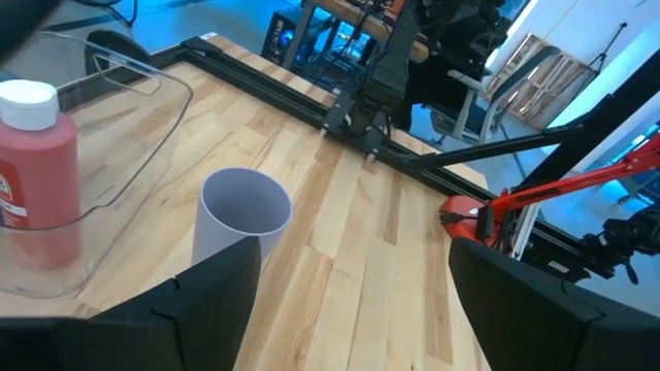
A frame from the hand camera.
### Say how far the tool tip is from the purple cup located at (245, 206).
approx. 230 millimeters

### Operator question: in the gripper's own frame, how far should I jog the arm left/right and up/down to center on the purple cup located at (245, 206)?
93 millimeters to the left; 70 millimeters down

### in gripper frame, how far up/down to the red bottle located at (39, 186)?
22 millimeters down

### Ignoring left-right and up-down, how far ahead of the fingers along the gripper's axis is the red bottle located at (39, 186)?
approx. 120 millimeters

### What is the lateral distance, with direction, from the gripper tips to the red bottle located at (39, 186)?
215 millimeters to the left

